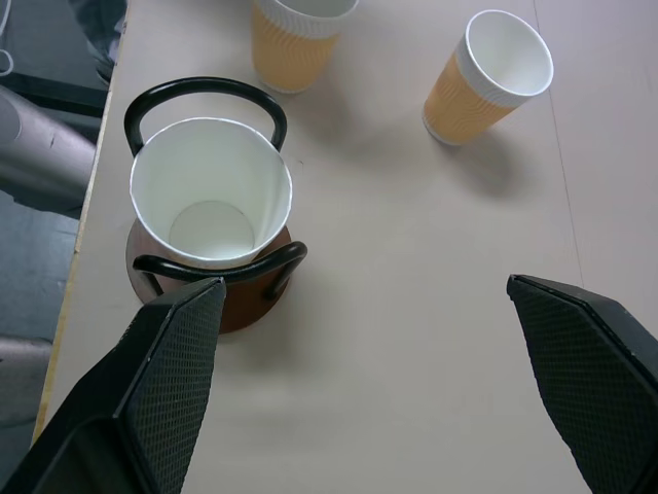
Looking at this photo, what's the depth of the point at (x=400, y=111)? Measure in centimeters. 35
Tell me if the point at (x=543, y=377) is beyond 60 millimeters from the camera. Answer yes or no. yes
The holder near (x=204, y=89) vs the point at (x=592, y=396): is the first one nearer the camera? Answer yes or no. no
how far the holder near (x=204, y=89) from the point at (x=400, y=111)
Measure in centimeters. 22
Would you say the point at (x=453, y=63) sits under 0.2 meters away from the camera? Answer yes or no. no
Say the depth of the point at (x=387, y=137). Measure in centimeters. 34
